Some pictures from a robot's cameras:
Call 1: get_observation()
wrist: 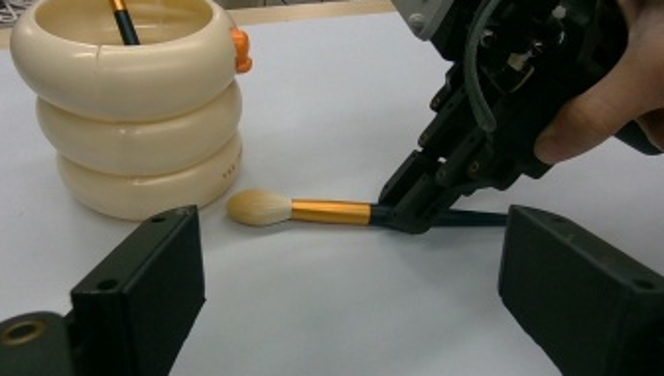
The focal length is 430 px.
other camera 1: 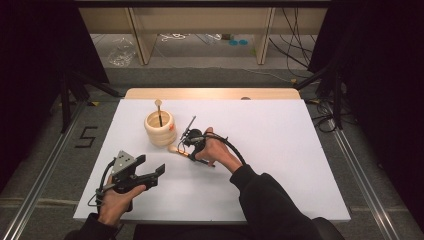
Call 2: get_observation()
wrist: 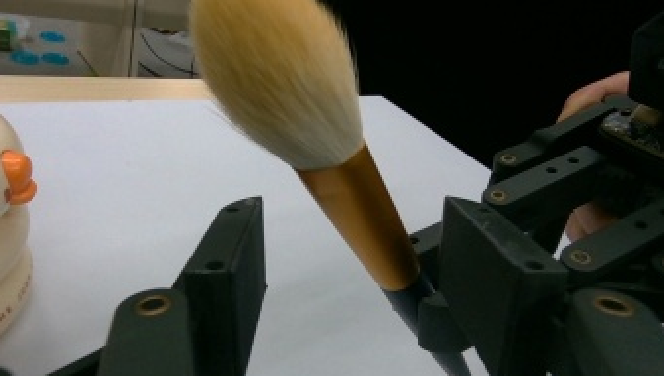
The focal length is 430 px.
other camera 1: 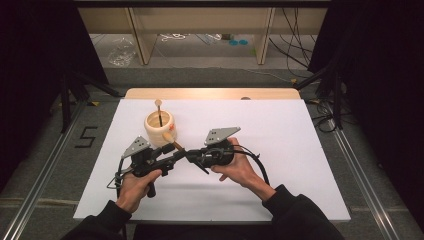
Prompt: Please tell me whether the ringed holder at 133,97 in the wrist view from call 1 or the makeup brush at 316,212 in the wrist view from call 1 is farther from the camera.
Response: It would be the makeup brush.

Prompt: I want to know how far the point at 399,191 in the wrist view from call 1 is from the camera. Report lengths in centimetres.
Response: The point at 399,191 in the wrist view from call 1 sits about 25.1 centimetres away.

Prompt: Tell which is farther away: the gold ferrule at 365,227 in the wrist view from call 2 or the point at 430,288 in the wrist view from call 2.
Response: The more distant is the point at 430,288 in the wrist view from call 2.

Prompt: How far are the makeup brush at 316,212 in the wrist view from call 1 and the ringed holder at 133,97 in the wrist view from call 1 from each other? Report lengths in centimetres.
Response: Roughly 11.3 centimetres.

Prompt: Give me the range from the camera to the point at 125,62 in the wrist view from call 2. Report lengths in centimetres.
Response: Looks like 162.6 centimetres.

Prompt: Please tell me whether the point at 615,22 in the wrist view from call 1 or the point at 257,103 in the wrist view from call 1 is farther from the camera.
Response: I'd go with the point at 257,103 in the wrist view from call 1.

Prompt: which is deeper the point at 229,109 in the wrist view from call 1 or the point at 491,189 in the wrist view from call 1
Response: The point at 491,189 in the wrist view from call 1 is further away.

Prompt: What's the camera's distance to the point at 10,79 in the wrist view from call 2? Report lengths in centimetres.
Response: Depth: 41.8 centimetres.

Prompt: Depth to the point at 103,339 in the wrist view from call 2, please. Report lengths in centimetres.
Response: 21.3 centimetres, roughly.

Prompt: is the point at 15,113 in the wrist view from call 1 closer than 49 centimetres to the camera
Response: yes

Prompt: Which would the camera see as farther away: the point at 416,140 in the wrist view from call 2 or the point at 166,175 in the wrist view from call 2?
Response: That's the point at 416,140 in the wrist view from call 2.

